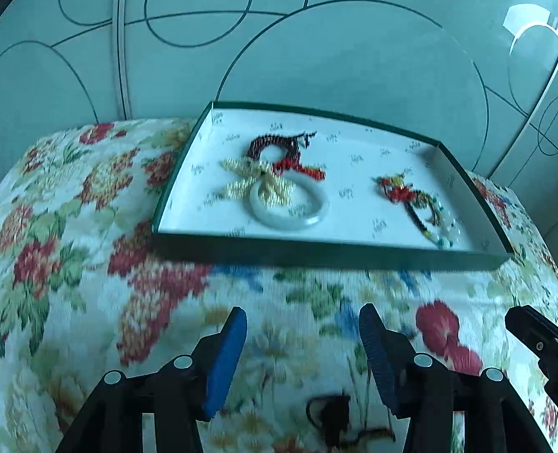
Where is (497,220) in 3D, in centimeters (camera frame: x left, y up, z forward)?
(-24.7, 1.3, 21.3)

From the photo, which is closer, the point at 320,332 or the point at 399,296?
the point at 320,332

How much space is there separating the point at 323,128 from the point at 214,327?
271 mm

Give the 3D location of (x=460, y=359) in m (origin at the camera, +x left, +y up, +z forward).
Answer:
(-0.141, -0.102, 0.142)

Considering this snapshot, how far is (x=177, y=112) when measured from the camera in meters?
0.352

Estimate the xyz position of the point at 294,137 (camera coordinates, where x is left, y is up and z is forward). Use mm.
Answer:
(-16, 101, 279)

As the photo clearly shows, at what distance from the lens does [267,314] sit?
15.8cm

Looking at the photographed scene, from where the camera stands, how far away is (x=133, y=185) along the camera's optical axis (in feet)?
0.723

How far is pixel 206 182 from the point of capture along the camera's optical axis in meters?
0.230

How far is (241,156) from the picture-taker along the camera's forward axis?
26.6 centimetres

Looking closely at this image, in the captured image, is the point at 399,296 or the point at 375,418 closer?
the point at 375,418

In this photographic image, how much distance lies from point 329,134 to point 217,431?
33.3cm

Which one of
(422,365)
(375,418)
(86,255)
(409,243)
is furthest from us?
(409,243)

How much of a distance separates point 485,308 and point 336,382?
0.560 feet

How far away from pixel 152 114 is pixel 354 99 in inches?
12.46

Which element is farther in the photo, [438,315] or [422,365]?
[438,315]

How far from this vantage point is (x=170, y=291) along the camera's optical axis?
15.8 centimetres

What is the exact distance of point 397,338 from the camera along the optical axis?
8.0cm

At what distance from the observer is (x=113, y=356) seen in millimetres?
121

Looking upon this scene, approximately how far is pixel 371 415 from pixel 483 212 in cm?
26.1

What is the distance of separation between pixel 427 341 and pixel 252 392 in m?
0.131

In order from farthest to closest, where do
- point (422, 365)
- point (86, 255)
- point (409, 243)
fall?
point (409, 243), point (86, 255), point (422, 365)

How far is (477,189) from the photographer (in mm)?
247
